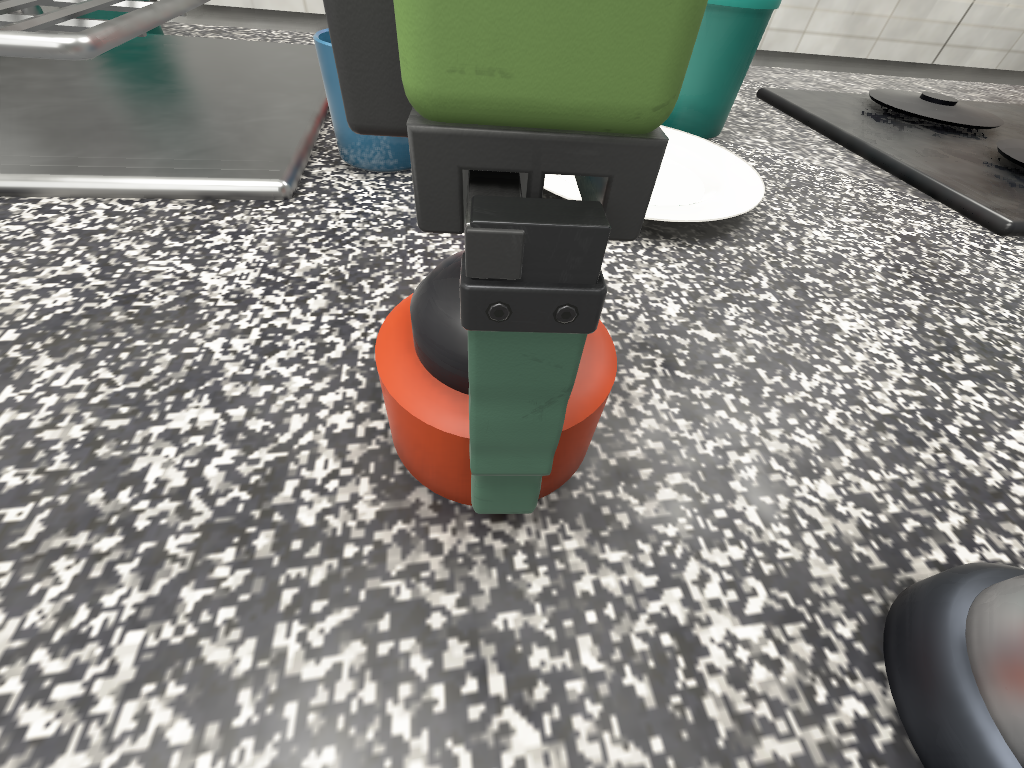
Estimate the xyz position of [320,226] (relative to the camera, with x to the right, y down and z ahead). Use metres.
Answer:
(-0.151, -0.124, 0.334)

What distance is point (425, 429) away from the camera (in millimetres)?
156

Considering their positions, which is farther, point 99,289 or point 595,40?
point 99,289

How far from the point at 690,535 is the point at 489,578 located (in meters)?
0.09

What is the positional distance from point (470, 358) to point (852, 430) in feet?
0.82

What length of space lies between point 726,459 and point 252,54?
0.78 meters

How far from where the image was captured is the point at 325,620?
154 mm

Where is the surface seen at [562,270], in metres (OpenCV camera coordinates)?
(0.009, -0.021, 0.077)

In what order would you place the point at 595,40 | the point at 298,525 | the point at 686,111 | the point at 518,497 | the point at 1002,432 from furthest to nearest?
the point at 686,111
the point at 1002,432
the point at 298,525
the point at 518,497
the point at 595,40

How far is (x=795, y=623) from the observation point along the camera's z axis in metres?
0.17

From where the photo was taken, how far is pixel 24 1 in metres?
0.38

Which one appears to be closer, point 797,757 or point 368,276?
point 797,757

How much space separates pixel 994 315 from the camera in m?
0.33

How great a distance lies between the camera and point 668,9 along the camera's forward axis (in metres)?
0.06

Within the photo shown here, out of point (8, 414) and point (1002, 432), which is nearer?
point (8, 414)

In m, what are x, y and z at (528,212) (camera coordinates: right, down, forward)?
(0.003, -0.030, 0.073)

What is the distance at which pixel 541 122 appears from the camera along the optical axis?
7.3 centimetres

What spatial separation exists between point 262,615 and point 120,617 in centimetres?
4.8

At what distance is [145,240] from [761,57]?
2050 millimetres

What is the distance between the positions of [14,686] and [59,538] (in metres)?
0.05

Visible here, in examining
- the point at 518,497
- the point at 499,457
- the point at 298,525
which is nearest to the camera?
the point at 499,457

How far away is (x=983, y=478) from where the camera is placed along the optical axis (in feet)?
0.73

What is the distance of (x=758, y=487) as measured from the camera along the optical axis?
0.21m
